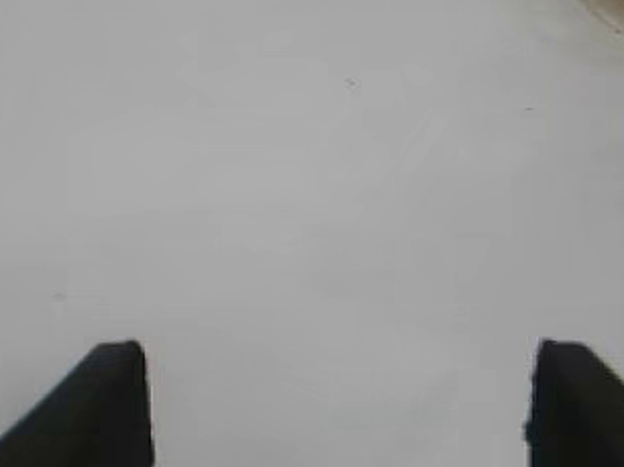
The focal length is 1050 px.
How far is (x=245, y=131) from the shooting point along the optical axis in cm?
42.7

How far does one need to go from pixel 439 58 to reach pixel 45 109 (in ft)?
0.546

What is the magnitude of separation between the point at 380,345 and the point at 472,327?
3.4 centimetres

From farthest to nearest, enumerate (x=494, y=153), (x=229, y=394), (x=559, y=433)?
(x=494, y=153), (x=229, y=394), (x=559, y=433)

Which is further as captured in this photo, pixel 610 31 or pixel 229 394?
pixel 610 31

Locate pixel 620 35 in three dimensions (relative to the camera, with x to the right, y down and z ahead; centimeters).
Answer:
(13.5, -8.7, 45.5)

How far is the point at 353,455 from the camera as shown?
0.352m

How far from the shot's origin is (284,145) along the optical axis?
423 mm

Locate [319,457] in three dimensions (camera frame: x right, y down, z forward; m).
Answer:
(0.002, 0.074, 0.352)

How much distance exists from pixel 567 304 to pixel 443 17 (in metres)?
0.150

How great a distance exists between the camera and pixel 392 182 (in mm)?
412

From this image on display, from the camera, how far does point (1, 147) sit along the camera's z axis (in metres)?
0.424

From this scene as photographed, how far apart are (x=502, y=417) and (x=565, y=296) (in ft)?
0.178

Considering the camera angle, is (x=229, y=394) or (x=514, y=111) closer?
(x=229, y=394)

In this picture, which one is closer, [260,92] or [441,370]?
[441,370]

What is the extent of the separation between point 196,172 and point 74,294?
2.68 inches

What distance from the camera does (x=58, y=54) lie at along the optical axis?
0.452 metres

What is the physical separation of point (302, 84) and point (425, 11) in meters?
0.069

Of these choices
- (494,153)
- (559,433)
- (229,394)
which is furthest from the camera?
(494,153)

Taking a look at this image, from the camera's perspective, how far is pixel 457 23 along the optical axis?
0.460 meters

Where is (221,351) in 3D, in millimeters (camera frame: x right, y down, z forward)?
(-32, 41, 373)

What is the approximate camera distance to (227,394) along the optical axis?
36.5 cm

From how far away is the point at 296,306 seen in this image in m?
0.382
